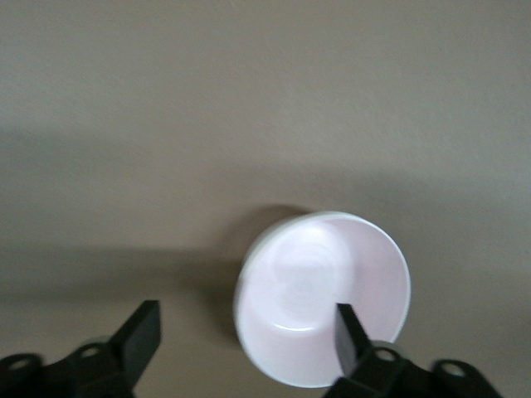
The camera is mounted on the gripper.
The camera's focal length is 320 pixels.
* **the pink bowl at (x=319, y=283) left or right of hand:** right
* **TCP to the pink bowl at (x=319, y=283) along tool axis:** 3 inches
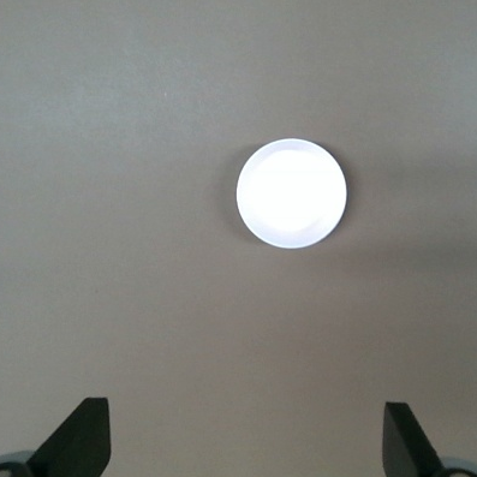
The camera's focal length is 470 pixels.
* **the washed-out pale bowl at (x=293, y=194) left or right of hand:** right
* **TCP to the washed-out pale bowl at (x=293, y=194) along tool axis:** 16 inches
